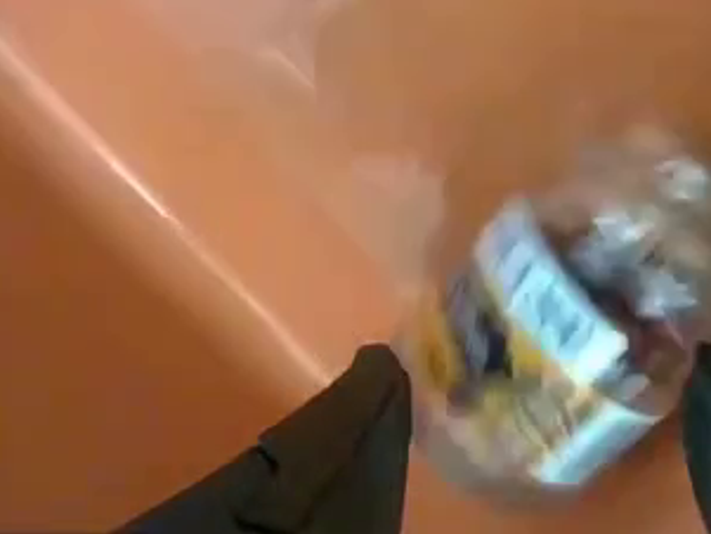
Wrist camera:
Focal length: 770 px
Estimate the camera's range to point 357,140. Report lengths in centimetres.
Approx. 13.9 centimetres

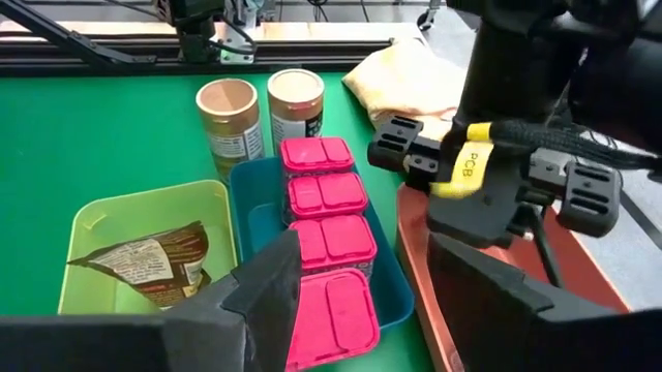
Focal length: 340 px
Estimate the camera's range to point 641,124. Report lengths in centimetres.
Approx. 15.8 centimetres

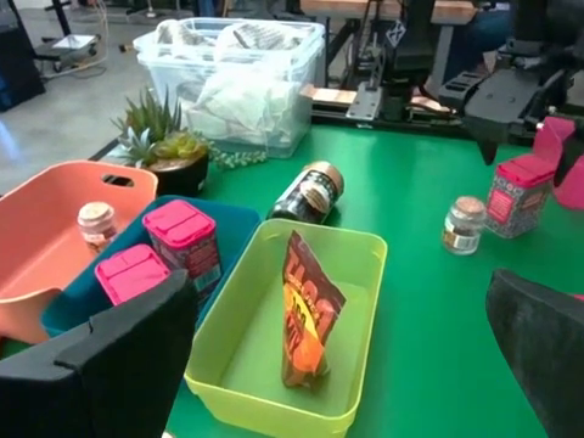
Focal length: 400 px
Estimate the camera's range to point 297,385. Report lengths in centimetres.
Approx. 32.0 centimetres

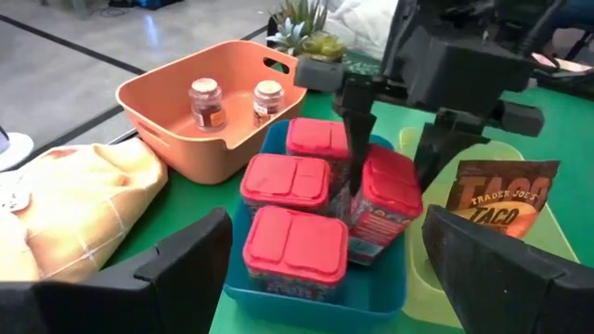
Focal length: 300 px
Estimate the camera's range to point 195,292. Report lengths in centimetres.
Approx. 7.5 centimetres

